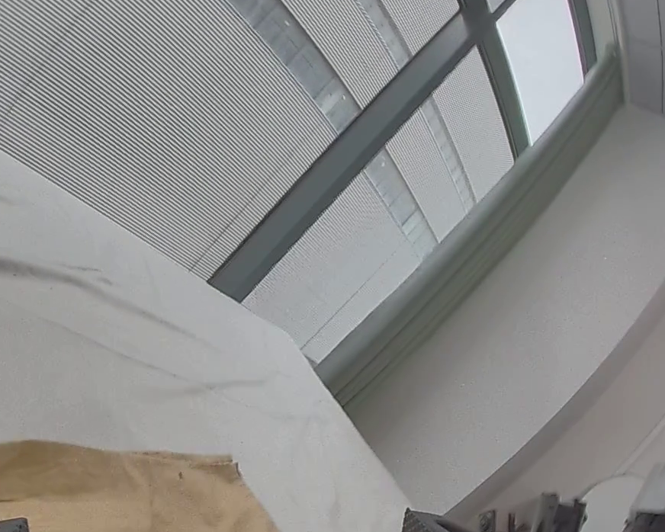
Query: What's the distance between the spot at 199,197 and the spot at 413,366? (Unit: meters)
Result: 1.456m
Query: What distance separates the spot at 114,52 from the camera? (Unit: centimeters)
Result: 94.2cm
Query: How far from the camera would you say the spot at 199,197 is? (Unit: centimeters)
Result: 132.8cm
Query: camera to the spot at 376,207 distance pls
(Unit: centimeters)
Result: 173.8cm
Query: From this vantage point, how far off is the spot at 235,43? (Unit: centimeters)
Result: 115.6cm
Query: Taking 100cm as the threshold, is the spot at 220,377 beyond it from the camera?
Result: nope
